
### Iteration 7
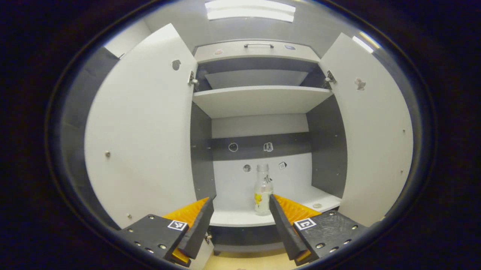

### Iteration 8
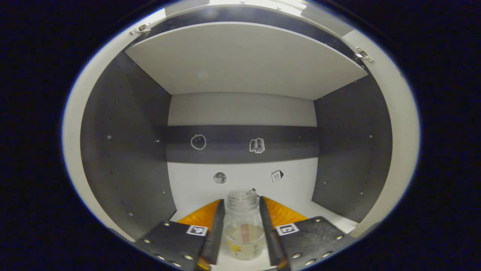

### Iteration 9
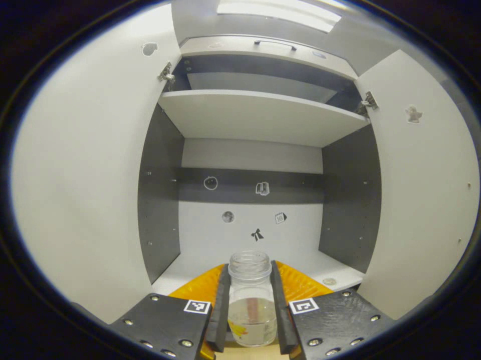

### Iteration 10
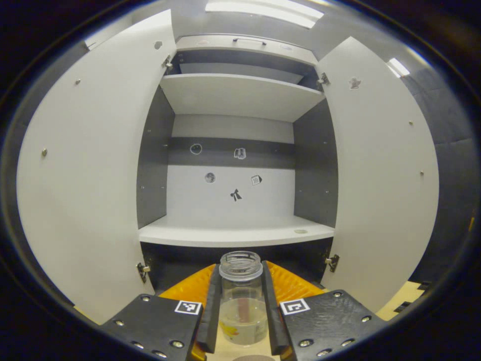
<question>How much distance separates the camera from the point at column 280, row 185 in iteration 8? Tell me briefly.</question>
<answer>About 33.7 cm.</answer>
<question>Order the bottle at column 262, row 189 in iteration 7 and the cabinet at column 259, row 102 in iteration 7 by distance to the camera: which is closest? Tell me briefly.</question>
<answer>the bottle</answer>
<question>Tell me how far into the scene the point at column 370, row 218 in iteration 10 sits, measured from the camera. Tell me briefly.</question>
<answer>24.5 cm.</answer>
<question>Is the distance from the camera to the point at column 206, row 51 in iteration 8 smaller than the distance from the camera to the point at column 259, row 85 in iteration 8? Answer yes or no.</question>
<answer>yes</answer>
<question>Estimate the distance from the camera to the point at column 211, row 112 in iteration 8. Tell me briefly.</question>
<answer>Looks like 32.4 cm.</answer>
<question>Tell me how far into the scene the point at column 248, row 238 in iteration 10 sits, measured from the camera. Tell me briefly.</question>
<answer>Its depth is about 33.0 cm.</answer>
